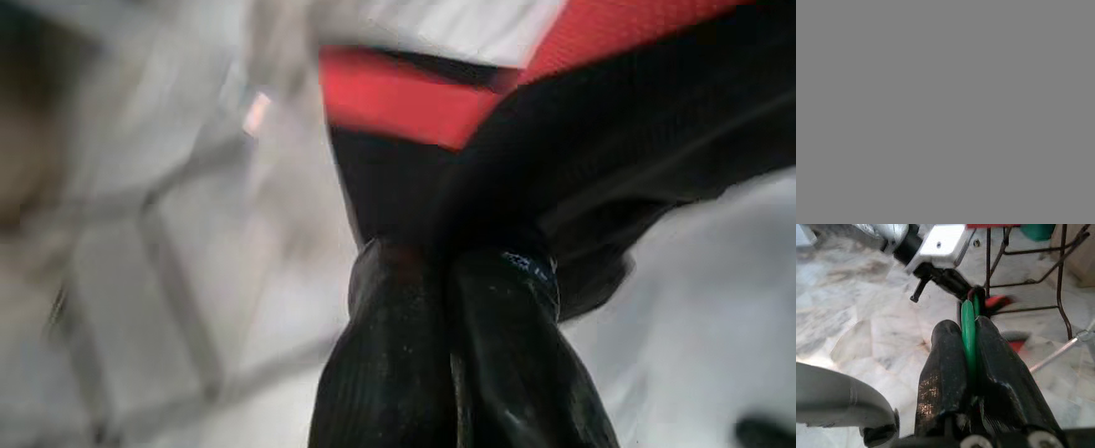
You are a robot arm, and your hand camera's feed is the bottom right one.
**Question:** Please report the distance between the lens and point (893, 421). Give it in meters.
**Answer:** 0.422 m

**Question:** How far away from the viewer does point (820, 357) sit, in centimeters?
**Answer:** 103.4 cm

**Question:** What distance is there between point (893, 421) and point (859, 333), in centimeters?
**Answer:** 85.9 cm

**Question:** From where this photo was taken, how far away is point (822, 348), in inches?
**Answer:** 42.8 in

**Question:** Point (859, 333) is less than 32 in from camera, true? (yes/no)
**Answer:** no

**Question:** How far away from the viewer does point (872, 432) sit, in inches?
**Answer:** 15.1 in

